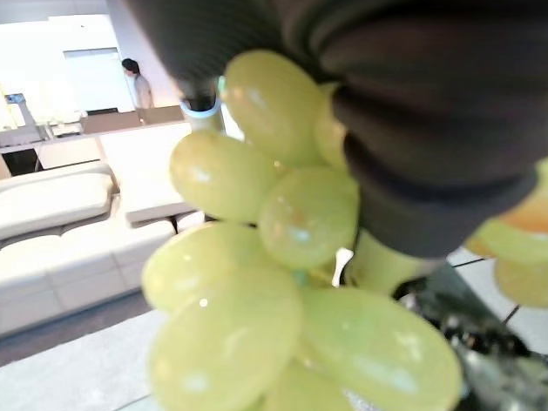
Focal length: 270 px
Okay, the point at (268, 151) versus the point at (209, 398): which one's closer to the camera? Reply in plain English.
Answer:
I'd say the point at (209, 398).
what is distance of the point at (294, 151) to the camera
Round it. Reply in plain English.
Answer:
Approximately 0.08 m.
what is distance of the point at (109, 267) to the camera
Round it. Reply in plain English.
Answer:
I'd say 1.32 m.
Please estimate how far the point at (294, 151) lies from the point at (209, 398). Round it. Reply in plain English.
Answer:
0.07 m or so.
